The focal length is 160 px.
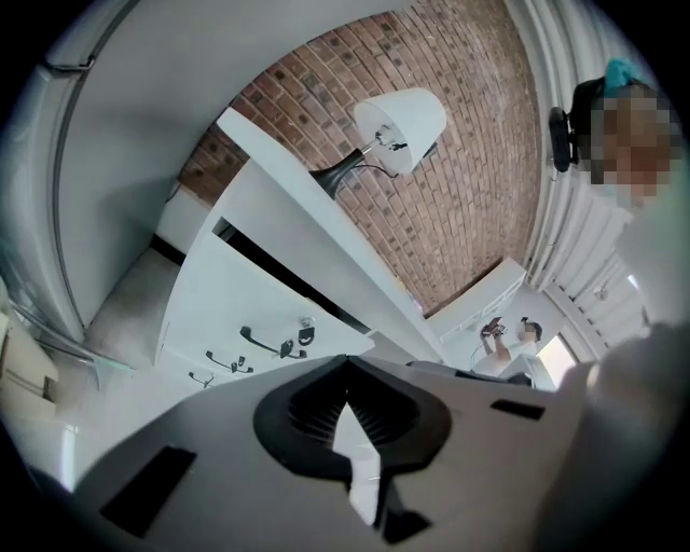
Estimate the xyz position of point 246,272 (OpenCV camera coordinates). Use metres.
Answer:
(-0.103, -0.003, 0.153)

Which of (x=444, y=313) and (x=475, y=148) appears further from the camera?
(x=444, y=313)

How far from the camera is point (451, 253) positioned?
1159mm

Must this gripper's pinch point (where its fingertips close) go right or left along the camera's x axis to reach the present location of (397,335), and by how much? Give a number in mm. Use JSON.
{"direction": "right", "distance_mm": 111}

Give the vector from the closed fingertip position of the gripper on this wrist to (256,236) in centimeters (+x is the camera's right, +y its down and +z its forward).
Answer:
(-10.9, -9.6, 5.8)

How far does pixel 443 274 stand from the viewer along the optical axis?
4.297ft

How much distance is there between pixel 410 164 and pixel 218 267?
42.7 cm

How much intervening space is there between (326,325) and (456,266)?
1.476 metres

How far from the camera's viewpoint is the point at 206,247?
0.131 meters

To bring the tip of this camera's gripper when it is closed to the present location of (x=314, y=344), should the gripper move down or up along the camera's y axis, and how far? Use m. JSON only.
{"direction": "down", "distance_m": 0.058}

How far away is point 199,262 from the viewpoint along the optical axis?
0.138m

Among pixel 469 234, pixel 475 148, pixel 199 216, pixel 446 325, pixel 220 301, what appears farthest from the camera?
pixel 446 325

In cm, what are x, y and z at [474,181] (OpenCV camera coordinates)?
(81.0, -58.8, 78.5)

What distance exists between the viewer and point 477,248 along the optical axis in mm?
1212

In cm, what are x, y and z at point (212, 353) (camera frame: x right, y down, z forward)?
(-27.7, 16.3, 26.5)

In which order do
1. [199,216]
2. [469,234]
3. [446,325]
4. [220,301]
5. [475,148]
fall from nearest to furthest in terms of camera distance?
[220,301] < [199,216] < [475,148] < [469,234] < [446,325]

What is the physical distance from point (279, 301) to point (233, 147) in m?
0.674

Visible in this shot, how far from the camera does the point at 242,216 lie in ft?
0.495

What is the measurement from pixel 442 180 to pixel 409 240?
0.401 m

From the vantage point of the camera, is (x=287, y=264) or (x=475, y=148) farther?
(x=475, y=148)

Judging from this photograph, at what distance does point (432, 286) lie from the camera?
1380 millimetres

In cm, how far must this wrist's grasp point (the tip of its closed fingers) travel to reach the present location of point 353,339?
16.3

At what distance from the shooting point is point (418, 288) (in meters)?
1.336

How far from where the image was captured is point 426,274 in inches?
48.69

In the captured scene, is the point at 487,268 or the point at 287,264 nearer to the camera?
the point at 287,264

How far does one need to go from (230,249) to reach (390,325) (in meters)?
0.301

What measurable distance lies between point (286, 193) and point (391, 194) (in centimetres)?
73.4
